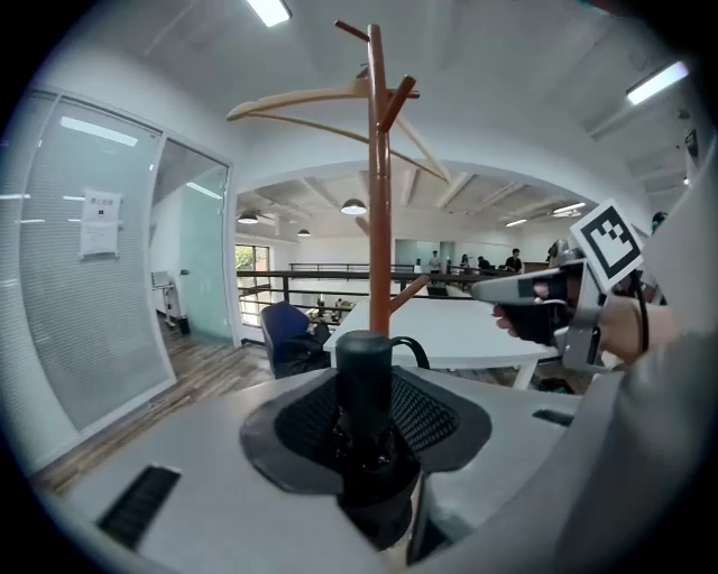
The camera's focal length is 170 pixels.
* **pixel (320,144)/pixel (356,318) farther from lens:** pixel (320,144)
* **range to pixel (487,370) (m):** 1.45
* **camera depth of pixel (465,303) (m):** 1.43
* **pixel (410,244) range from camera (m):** 7.28
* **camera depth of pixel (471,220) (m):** 6.03
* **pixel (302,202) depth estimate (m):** 5.94
